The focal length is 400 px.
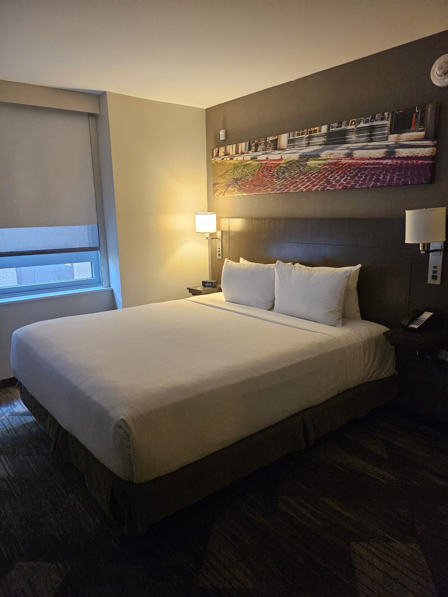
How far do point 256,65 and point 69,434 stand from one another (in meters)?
2.83

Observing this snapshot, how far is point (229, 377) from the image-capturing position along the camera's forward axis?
6.68ft

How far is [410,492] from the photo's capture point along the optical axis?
83.5 inches

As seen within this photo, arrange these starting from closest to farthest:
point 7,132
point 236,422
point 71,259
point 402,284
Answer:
point 236,422 < point 402,284 < point 7,132 < point 71,259

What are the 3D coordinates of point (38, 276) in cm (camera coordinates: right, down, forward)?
(-177, -21, 383)

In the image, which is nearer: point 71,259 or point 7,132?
point 7,132

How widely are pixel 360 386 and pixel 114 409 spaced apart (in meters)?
1.68

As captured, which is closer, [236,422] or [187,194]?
[236,422]

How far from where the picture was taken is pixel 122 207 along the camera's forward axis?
3.90 meters

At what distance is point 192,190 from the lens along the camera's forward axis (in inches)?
174

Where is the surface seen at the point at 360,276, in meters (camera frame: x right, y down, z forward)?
(1.04, -0.16, 3.05)

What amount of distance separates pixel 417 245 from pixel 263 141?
178 cm

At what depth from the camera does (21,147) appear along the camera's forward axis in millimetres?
3482

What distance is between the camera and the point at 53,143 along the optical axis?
3.66 m

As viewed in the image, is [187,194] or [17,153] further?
[187,194]

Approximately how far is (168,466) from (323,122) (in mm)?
2819

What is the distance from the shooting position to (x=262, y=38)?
2.51m

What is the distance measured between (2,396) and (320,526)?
9.10 ft

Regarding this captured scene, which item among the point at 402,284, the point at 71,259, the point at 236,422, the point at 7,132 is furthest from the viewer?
the point at 71,259

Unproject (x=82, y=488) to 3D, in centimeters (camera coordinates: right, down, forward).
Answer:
(-78, 104, 221)

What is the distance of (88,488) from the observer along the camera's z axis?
1984mm

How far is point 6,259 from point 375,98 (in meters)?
3.30

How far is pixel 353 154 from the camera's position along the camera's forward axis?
9.99 ft
